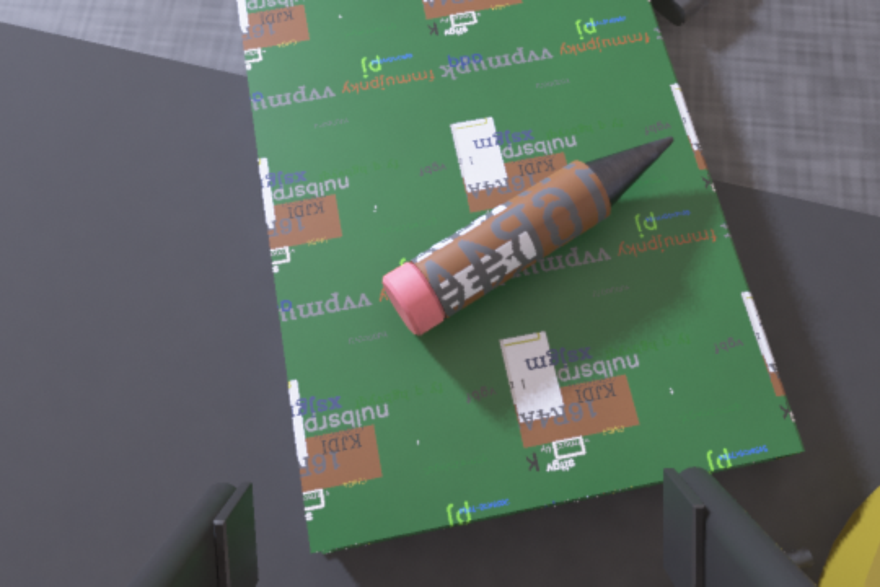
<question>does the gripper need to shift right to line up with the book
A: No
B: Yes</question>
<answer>B</answer>
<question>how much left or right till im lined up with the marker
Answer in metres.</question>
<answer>right by 0.014 m</answer>
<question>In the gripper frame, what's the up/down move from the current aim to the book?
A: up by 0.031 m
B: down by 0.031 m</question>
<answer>A</answer>
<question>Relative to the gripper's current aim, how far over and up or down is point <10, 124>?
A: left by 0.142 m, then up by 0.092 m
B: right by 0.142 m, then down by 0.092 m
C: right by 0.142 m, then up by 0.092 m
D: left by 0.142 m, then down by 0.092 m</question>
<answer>A</answer>
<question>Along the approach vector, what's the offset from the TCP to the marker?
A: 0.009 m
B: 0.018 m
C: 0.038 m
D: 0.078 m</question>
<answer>C</answer>
